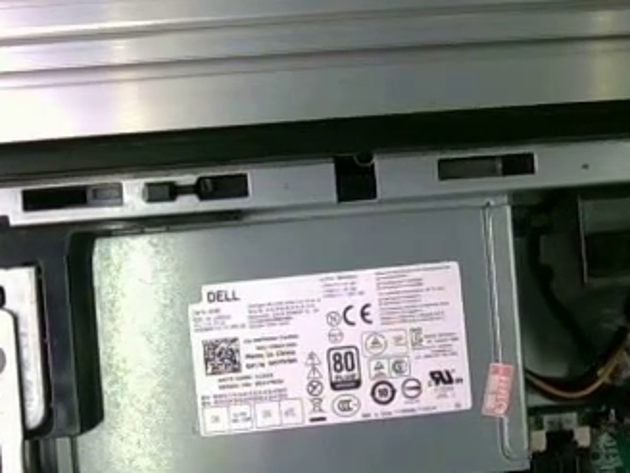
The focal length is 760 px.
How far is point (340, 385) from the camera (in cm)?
21.6
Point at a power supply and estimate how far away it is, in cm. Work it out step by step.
Pixel: (294, 356)
Endpoints: (99, 369), (516, 331)
Span in the image = √((516 - 99)² + (369 - 331)²) = 419 px
True span ≈ 11.8 cm
Distance from the camera = focal length × true span / span in the image = 760 × 11.8 / 419 = 21.4 cm
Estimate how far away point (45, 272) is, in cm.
20.2
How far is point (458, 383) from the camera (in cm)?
21.7
